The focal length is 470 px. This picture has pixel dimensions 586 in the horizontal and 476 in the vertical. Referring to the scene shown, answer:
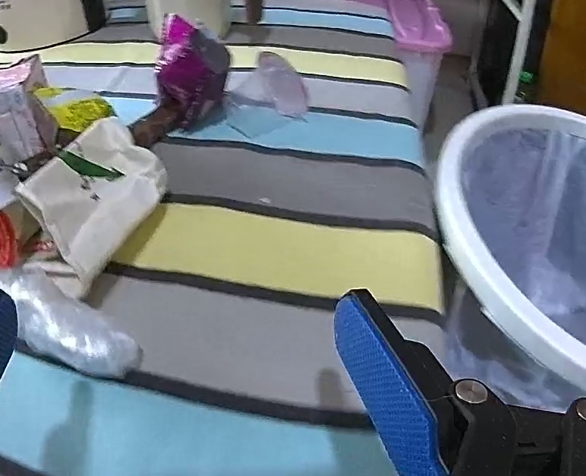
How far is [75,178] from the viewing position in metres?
0.178

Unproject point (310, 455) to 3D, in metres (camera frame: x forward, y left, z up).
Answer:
(0.152, -0.010, -0.076)

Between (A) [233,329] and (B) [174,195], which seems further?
(B) [174,195]

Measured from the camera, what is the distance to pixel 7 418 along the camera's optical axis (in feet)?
0.468

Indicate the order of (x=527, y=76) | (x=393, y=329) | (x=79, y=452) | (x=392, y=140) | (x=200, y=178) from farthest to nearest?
(x=527, y=76) > (x=392, y=140) > (x=200, y=178) > (x=79, y=452) > (x=393, y=329)

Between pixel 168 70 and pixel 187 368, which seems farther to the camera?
pixel 168 70

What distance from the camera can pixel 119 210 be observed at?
193mm

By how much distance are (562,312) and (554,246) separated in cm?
6.3

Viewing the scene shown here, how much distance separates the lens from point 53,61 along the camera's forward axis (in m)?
0.357

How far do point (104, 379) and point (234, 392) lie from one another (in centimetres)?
4.9

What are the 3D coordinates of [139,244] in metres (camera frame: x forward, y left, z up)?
(0.213, 0.072, -0.004)

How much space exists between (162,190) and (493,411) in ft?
0.602

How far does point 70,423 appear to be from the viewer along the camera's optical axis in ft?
0.482

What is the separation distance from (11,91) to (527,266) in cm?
41.5

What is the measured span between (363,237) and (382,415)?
138 mm

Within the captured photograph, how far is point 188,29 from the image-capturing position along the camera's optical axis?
0.854ft

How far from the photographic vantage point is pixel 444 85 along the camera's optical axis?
1407 mm

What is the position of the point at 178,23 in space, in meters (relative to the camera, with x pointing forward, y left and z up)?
(0.267, 0.069, 0.136)

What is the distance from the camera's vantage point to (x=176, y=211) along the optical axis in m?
0.231

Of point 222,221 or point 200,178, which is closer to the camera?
point 222,221

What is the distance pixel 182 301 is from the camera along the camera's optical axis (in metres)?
0.193

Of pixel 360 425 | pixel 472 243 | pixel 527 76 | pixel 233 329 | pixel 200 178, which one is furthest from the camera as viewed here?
pixel 527 76

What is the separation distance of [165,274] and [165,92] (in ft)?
0.437
